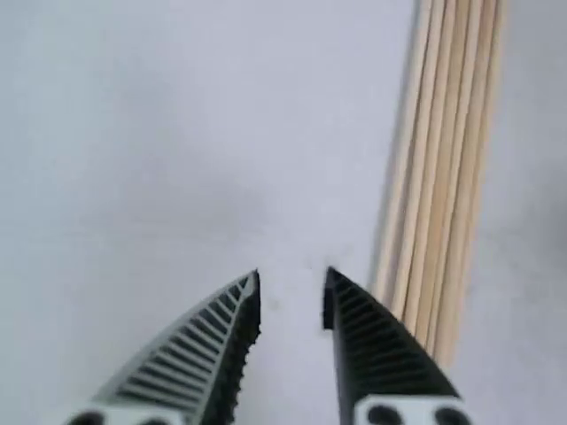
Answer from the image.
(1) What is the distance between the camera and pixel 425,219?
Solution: 18.2 cm
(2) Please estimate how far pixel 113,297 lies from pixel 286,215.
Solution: 10.6 cm
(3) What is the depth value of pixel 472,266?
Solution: 17.8 cm
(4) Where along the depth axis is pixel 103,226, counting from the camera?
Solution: 21.9 cm
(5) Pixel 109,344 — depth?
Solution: 22.2 cm
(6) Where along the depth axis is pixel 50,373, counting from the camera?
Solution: 23.0 cm
